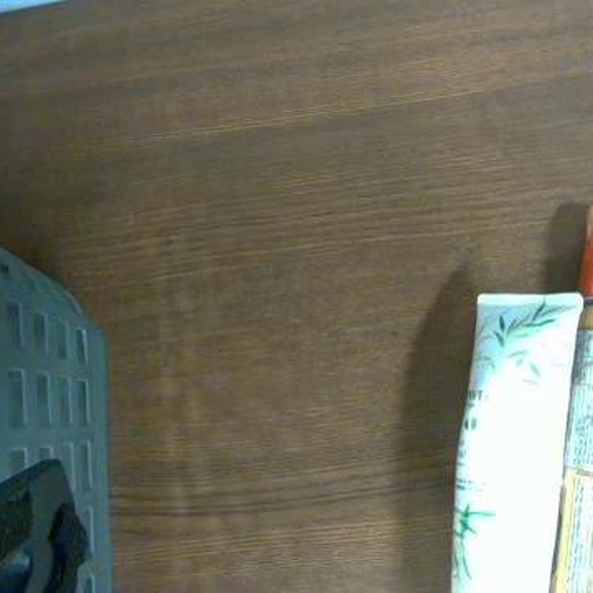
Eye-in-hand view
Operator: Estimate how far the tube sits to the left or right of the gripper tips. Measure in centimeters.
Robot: right: 9.6 cm
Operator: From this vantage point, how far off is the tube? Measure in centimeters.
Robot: ~29.6 cm
